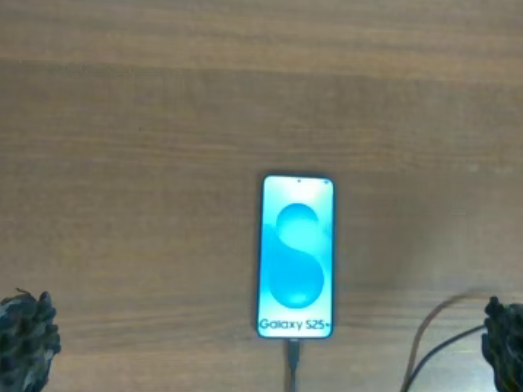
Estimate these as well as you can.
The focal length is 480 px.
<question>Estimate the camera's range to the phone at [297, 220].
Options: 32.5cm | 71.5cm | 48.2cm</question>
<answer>48.2cm</answer>
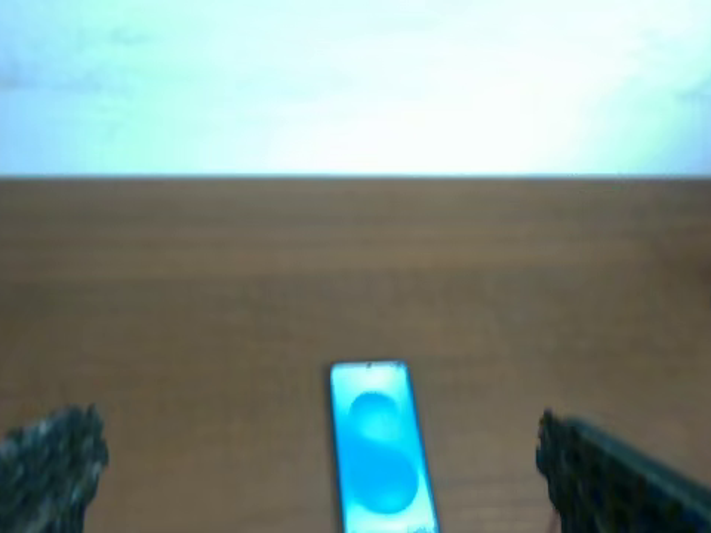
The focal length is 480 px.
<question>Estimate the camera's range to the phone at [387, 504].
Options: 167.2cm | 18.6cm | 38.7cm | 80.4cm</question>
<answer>38.7cm</answer>
